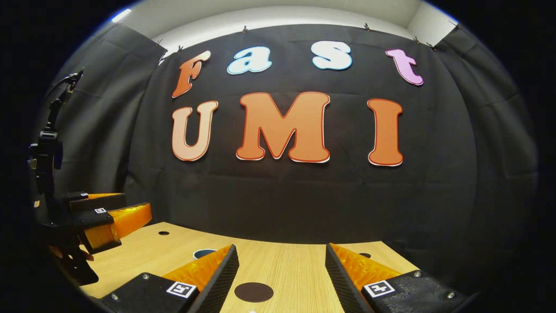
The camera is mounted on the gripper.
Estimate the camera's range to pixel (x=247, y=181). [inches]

26.5 in.

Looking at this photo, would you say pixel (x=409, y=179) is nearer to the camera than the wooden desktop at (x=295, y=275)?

No.

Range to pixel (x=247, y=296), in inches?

9.5 in.

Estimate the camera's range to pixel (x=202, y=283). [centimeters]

6.9 cm.

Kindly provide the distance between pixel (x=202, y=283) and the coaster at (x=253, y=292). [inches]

12.2 in.

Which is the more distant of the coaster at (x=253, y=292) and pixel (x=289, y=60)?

Pixel (x=289, y=60).

